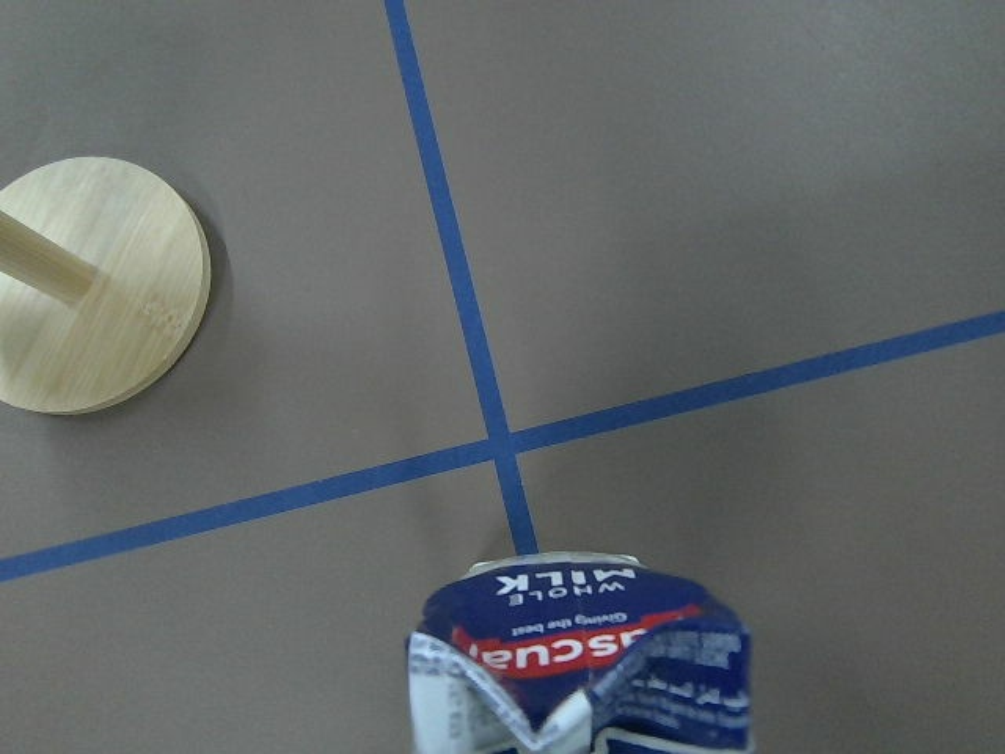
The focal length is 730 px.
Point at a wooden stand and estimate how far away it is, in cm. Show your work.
Location: (102, 247)
Endpoints: (105, 157), (105, 406)
Apparent span = 406 - 157 = 249 px
Actual span ≈ 12.2 cm
Distance from the camera = focal length × actual span / apparent span = 730 × 12.2 / 249 = 35.8 cm
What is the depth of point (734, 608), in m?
0.313
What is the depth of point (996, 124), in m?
0.350
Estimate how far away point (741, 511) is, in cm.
32.1
